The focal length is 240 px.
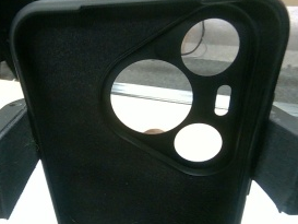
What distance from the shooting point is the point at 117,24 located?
70mm

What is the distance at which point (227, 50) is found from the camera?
158.1 cm

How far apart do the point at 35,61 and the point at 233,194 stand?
8.8cm

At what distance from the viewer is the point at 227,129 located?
0.09 meters

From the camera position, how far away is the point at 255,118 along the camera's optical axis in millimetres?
85

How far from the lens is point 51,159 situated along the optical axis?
8.8cm

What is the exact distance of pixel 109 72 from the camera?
3.02 inches

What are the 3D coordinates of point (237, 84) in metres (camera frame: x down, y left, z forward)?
(-0.009, -0.029, 0.082)

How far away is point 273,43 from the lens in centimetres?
7.5

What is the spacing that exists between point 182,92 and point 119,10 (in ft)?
4.18

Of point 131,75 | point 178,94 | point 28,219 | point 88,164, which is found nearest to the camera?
point 88,164

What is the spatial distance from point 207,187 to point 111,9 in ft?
0.24

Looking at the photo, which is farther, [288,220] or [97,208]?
[288,220]

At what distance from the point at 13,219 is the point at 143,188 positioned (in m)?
0.27

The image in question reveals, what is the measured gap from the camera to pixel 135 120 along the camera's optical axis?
0.40m

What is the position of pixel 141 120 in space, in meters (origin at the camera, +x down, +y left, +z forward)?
(0.014, 0.014, 0.395)

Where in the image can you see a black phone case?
[144,136]

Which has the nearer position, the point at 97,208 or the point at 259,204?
the point at 97,208
